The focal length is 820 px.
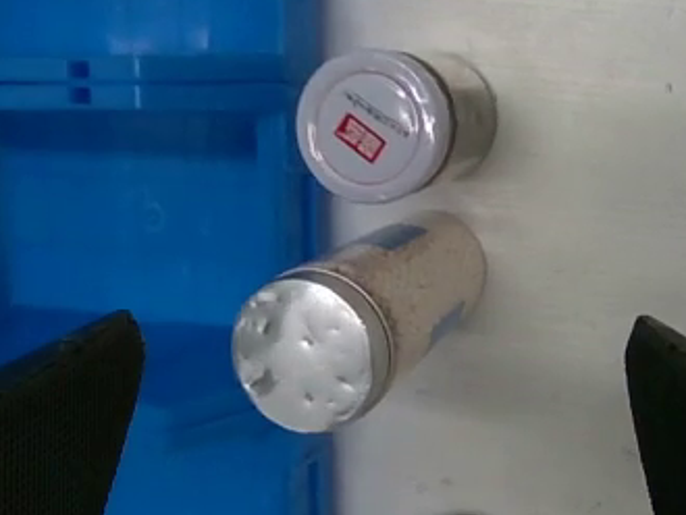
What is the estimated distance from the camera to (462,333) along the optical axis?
0.420 metres

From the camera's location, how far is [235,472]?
0.493 m

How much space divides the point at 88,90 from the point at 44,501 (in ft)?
0.863

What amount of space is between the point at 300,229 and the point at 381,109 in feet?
0.359

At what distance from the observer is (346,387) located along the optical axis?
282mm

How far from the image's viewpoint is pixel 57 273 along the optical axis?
519mm

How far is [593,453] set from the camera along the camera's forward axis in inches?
15.93

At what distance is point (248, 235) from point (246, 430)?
11.3cm

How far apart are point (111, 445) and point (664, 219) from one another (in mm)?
300

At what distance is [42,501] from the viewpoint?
0.379 ft

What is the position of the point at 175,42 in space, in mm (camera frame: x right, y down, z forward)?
(-91, -119, 454)

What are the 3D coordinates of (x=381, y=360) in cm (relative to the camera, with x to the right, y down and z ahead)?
(1.4, 3.5, 28.2)

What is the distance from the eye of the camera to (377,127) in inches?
12.46

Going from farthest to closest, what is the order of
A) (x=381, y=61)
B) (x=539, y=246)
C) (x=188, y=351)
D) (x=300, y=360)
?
(x=188, y=351) > (x=539, y=246) > (x=381, y=61) > (x=300, y=360)

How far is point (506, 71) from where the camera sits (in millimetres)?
386

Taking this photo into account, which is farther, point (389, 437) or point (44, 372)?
point (389, 437)

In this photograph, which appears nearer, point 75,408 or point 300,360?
point 75,408

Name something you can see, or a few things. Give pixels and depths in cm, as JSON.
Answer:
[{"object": "red-marked cap", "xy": [368, 125], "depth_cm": 31.8}, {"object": "silver cap", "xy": [312, 347], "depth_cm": 28.5}, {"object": "bin wall", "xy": [63, 82], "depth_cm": 35.3}]
